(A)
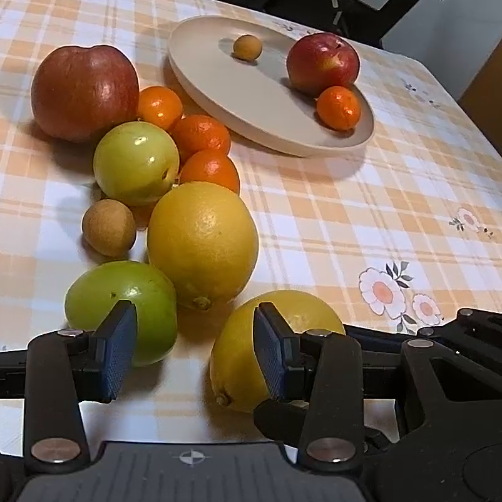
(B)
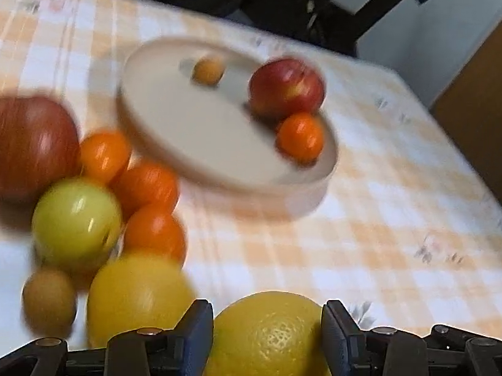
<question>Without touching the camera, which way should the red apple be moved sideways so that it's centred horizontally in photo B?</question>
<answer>right</answer>
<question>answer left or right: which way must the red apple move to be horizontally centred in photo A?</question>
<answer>right</answer>
